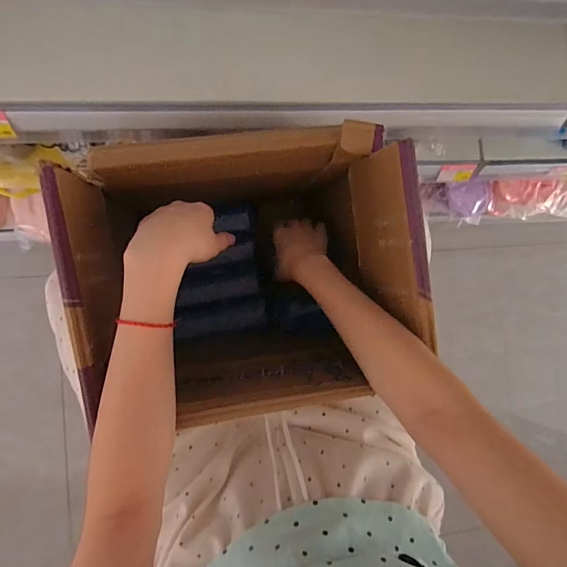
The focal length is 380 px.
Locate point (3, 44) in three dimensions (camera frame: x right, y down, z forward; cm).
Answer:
(-32.6, -27.8, 44.9)

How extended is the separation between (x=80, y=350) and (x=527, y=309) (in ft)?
4.41

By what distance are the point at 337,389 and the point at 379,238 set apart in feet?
0.51

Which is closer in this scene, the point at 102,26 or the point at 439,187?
the point at 102,26

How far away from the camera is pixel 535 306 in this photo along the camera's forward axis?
1.25 metres

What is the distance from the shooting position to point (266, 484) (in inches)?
16.99

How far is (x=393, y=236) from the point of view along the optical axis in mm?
367

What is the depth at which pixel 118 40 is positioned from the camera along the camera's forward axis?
1.682 ft

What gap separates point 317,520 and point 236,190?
0.45 metres

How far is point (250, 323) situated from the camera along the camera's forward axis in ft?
2.05

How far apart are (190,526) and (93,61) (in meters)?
0.58

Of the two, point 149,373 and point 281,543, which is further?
point 281,543

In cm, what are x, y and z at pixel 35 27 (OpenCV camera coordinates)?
(-29.5, -30.5, 45.8)

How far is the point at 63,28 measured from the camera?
47.6 cm

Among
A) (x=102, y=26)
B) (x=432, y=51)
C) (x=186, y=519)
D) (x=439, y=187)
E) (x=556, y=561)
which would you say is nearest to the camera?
(x=556, y=561)

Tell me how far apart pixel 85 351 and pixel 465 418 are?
0.955ft

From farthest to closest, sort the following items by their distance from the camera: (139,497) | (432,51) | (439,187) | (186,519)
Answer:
1. (439,187)
2. (432,51)
3. (186,519)
4. (139,497)

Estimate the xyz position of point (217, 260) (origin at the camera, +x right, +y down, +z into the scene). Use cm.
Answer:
(-10.3, -3.6, 60.5)

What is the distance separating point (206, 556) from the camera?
1.274ft

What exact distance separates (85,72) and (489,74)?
0.61 metres

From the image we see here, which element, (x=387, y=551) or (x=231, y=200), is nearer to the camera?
(x=387, y=551)

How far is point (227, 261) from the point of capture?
0.61 meters

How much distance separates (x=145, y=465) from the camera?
0.929 ft
